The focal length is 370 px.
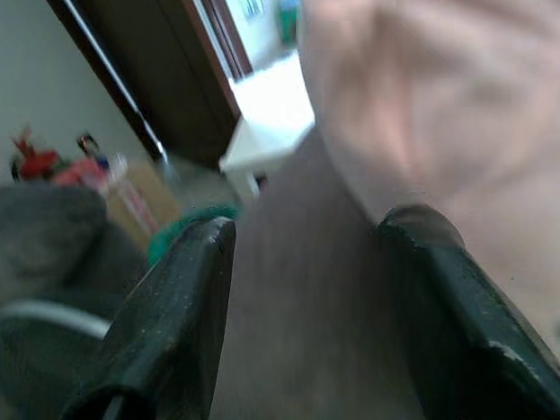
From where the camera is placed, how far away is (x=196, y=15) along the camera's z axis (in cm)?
100.9

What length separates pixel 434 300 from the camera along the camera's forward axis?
0.066m

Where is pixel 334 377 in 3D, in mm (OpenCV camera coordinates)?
(39, 118, 258)

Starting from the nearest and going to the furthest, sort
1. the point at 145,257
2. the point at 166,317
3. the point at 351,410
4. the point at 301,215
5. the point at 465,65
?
1. the point at 166,317
2. the point at 465,65
3. the point at 351,410
4. the point at 301,215
5. the point at 145,257

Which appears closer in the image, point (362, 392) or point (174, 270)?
point (174, 270)

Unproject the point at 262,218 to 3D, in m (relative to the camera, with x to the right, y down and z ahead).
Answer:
(-0.019, 0.008, 0.383)

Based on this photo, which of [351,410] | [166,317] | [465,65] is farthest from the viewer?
[351,410]

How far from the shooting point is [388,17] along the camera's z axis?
141 millimetres

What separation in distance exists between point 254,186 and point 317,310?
0.744 m

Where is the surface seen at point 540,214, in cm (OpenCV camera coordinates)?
(10.8, 0.2, 14.9)

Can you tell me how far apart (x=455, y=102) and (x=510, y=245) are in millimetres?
66

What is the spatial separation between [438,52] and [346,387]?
0.218 metres

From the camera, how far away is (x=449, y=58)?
14.0 cm

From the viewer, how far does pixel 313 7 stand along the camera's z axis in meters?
0.151

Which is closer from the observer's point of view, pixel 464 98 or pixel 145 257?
pixel 464 98

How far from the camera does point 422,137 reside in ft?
0.495

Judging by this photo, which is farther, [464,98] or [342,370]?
[342,370]

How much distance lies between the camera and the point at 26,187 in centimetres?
73.6

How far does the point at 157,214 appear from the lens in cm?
102.5

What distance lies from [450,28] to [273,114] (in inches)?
38.44

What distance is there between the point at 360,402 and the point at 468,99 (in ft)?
0.682

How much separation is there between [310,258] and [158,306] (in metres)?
0.266

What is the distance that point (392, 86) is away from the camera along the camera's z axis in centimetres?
14.9
